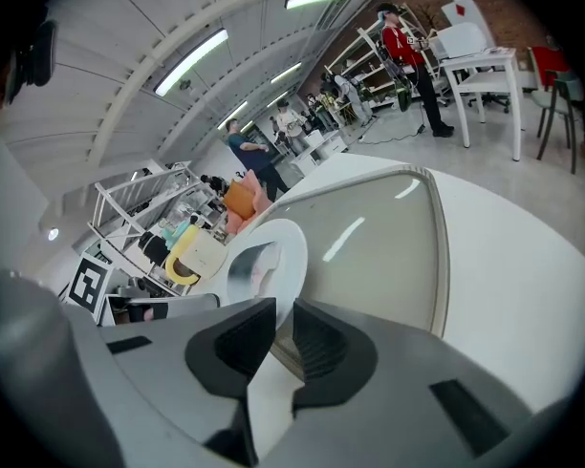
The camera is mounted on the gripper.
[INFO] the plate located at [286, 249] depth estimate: 14.7 centimetres
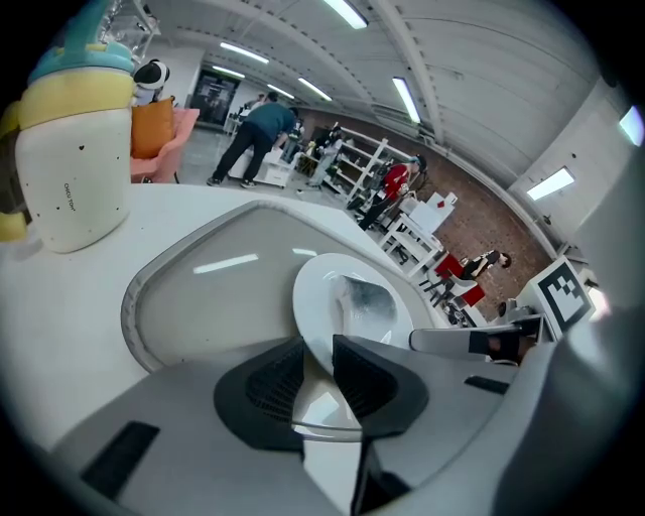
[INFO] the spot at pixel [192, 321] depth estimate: 8.1 centimetres
